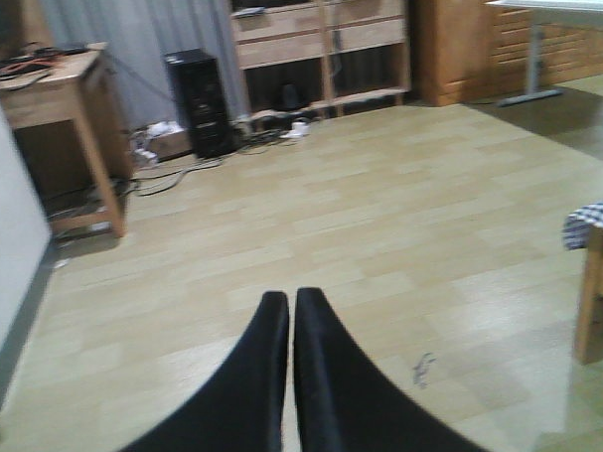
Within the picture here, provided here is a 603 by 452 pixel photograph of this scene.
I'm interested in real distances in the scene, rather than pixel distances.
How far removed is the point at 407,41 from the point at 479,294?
2325mm

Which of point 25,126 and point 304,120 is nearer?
point 25,126

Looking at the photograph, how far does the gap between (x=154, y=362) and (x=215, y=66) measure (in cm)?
185.5

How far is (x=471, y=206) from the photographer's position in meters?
2.078

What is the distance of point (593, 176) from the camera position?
218.1cm

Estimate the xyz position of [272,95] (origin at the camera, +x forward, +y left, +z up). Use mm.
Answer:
(3605, 214, 968)

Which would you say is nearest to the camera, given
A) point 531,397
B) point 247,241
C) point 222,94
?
point 531,397

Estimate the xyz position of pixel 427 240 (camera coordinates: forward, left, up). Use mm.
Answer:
(1873, -476, -56)

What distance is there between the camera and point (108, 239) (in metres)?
2.199

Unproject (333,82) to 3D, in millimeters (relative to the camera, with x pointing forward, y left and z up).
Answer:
(3649, -239, 1076)

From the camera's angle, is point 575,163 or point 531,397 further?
point 575,163

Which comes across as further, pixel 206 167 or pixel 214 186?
pixel 206 167

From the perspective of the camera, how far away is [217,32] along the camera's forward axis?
3.385m

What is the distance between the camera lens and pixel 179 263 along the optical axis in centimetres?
193.8

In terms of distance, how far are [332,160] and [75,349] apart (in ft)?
5.443

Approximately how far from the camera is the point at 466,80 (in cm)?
338.7

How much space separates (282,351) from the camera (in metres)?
0.089

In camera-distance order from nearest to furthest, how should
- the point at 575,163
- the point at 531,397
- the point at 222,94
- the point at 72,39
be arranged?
1. the point at 531,397
2. the point at 575,163
3. the point at 222,94
4. the point at 72,39

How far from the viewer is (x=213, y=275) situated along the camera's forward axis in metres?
1.834

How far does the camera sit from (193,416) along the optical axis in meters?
0.070

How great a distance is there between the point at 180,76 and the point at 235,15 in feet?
1.882

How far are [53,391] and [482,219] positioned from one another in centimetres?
160.1

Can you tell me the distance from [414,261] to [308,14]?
2.007 meters
